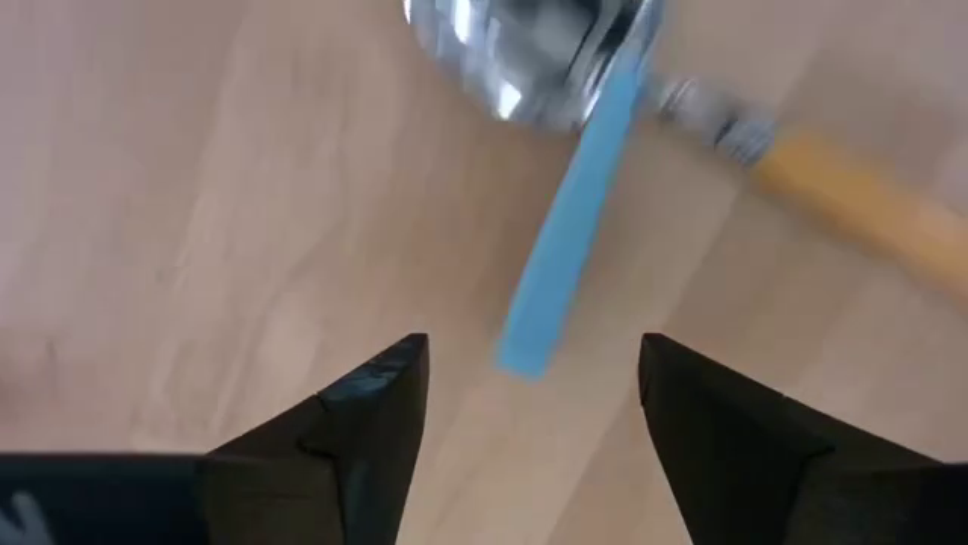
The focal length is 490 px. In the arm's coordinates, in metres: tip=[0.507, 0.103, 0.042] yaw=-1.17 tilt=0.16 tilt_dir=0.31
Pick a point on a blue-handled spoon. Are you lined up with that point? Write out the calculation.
Blue-handled spoon: at (567, 227)
Spot straight below the gripper: (523, 327)
Gap right in the picture: about 0.011 m
Gap up in the picture: about 0.027 m
Picture right, in the arm's axes = (cos(yaw), sin(yaw)) = (cos(-1.17), sin(-1.17)) = (0.390, -0.921)
Picture up, in the arm's axes = (-sin(yaw), cos(yaw)) = (0.921, 0.390)
Move = gap right * picture right + gap up * picture up = 0.011 * (0.390, -0.921) + 0.027 * (0.921, 0.390) = (0.029, 0.000) m
New position = tip + move = (0.507, 0.103) + (0.029, 0.000) = (0.536, 0.103) m
Distance to move = sqrt(0.029^2 + 0.000^2) = 0.029 m
Lined up (within 0.02 m)? 0.029 >= 0.02, so no
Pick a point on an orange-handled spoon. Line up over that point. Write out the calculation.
Orange-handled spoon: at (878, 214)
Spot straight below the gripper: (523, 327)
Gap right in the picture: about 0.097 m
Gap up in the picture: about 0.031 m
Picture right, in the arm's axes = (cos(yaw), sin(yaw)) = (cos(-1.17), sin(-1.17)) = (0.390, -0.921)
Picture up, in the arm's axes = (-sin(yaw), cos(yaw)) = (0.921, 0.390)
Move = gap right * picture right + gap up * picture up = 0.097 * (0.390, -0.921) + 0.031 * (0.921, 0.390) = (0.066, -0.077) m
New position = tip + move = (0.507, 0.103) + (0.066, -0.077) = (0.573, 0.026) m
Distance to move = sqrt(0.066^2 + (-0.077)^2) = 0.101 m
Lined up before moving (within 0.02 m)? 0.101 >= 0.02, so no
